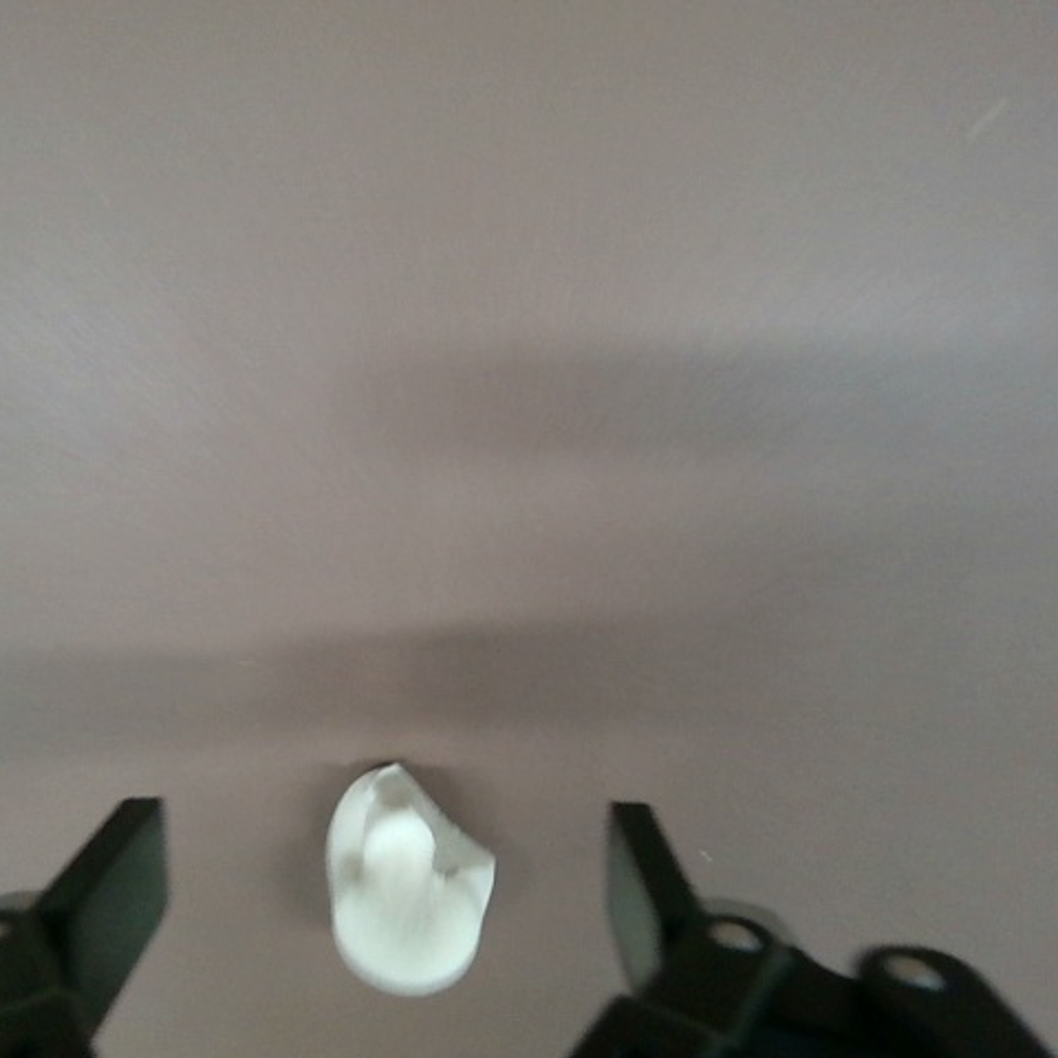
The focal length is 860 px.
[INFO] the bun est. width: 4.7cm
